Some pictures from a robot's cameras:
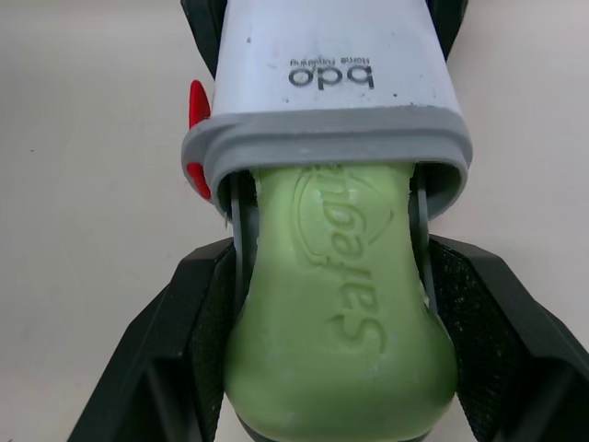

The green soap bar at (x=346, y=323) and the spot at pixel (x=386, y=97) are five centimetres apart.
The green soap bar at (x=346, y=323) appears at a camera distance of seven centimetres.
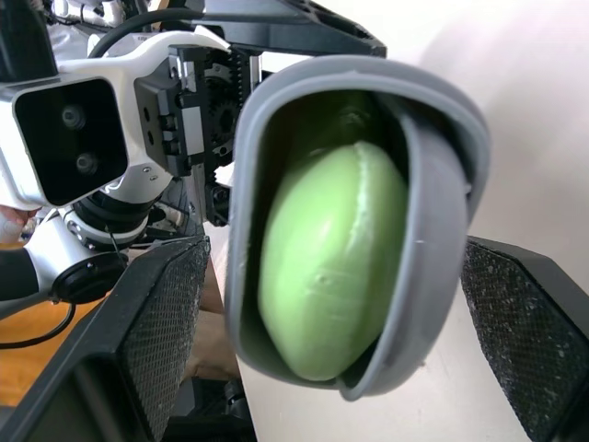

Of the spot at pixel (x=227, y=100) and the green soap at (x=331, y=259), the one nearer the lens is the green soap at (x=331, y=259).
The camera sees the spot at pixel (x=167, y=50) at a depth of fourteen centimetres.
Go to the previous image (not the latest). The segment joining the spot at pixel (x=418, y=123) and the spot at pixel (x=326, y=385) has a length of six centimetres.
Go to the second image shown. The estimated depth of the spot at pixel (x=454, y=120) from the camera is six centimetres.
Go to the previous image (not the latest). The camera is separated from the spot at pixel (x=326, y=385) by seven centimetres.
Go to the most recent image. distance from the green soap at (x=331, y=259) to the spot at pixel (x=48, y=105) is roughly eleven centimetres
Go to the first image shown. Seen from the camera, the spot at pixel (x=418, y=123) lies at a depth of eight centimetres.
